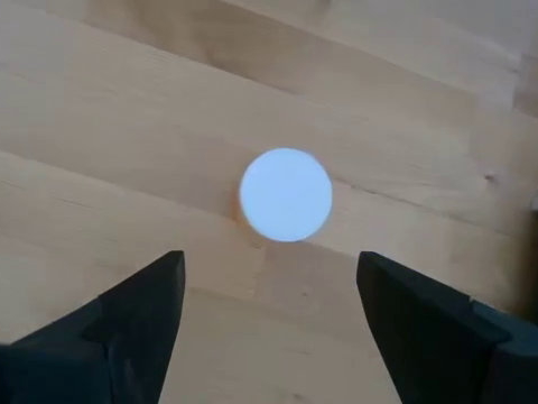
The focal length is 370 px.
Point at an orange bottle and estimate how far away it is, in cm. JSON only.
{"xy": [285, 195], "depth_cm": 17.3}
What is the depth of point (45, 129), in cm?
22.5
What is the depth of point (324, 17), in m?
0.253
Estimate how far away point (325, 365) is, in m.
0.236
